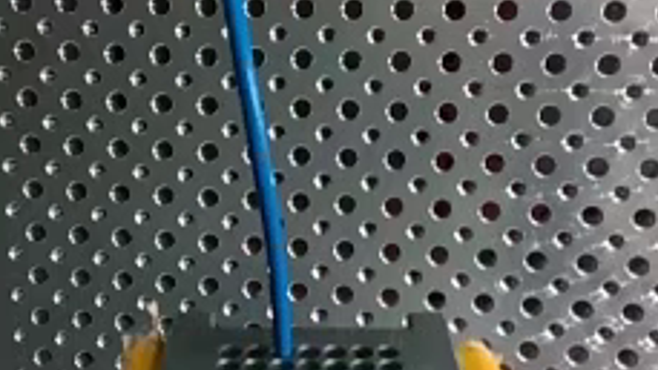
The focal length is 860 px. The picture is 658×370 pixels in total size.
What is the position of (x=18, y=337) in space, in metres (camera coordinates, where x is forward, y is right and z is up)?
(0.399, -0.146, -0.072)

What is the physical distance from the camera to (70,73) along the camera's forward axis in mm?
371

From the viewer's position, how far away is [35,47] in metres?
0.371

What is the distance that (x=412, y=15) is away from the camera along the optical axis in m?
0.355

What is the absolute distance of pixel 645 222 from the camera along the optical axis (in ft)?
1.180

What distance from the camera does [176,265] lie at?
1.252ft

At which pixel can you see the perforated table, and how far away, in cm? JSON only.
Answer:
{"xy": [616, 136], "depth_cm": 35.1}

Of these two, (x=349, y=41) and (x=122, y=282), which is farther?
(x=122, y=282)

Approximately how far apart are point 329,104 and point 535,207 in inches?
3.79

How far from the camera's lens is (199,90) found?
1.201 feet

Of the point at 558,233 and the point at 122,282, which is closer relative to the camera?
the point at 558,233

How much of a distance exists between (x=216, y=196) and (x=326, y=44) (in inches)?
3.20

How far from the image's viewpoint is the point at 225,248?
377 mm

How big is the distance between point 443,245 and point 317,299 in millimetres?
60

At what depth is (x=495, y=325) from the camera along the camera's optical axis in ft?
1.215

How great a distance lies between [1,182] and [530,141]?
9.07 inches

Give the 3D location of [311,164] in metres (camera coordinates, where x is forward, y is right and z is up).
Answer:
(0.367, -0.007, 0.008)

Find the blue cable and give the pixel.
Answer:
(248, 104)
